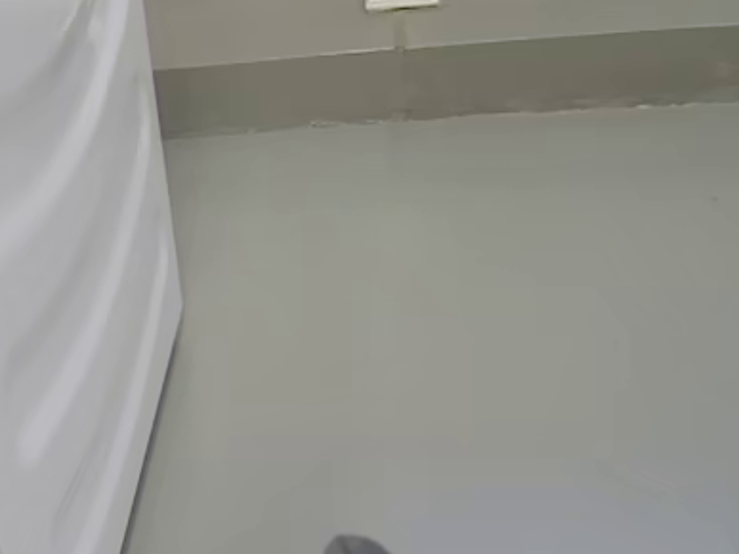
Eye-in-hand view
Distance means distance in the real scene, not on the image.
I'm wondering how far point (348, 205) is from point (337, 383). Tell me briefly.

About 9.2 inches apart.

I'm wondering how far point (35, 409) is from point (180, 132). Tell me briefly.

About 25.2 inches apart.

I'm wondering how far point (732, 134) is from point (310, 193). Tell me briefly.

About 14.0 inches apart.

